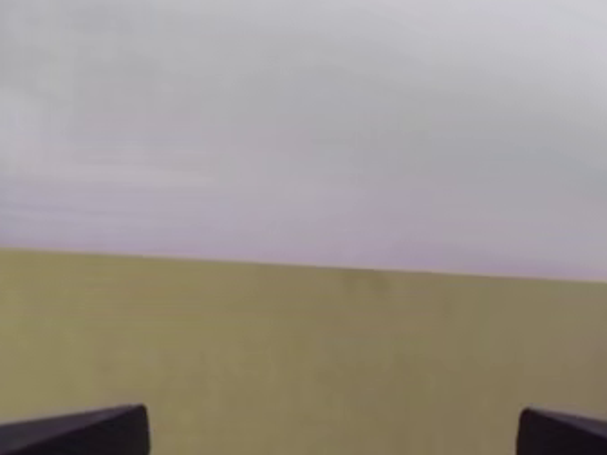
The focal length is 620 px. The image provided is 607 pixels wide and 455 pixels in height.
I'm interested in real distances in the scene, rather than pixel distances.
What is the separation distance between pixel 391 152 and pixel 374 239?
145mm

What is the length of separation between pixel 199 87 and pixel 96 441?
424 mm

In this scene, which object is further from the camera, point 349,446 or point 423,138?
point 423,138

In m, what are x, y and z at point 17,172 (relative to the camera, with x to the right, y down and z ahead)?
(-0.255, -0.052, 0.514)

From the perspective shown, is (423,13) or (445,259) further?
(445,259)

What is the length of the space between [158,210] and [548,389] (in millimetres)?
401

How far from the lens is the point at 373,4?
441mm

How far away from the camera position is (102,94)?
1.537 feet

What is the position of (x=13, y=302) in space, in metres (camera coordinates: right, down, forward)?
(-0.194, 0.047, 0.382)

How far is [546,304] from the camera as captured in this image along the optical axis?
57.0 cm

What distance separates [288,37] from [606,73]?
12.00 inches

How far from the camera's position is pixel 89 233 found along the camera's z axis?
1.985 feet

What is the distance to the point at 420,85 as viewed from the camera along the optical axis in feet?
1.700

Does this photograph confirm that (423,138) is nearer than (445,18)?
No

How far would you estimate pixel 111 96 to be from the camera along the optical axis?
1.548ft

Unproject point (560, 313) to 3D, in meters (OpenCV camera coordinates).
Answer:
(0.252, 0.082, 0.571)

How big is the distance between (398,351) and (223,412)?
15.2 cm

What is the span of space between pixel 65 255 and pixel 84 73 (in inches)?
5.55

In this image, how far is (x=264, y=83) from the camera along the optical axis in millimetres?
490

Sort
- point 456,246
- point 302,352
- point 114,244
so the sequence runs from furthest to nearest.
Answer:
point 456,246 > point 114,244 > point 302,352

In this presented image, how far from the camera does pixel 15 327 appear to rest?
373mm

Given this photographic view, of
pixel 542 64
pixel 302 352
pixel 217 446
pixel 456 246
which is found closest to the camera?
pixel 217 446

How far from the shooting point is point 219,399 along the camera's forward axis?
40.0 centimetres
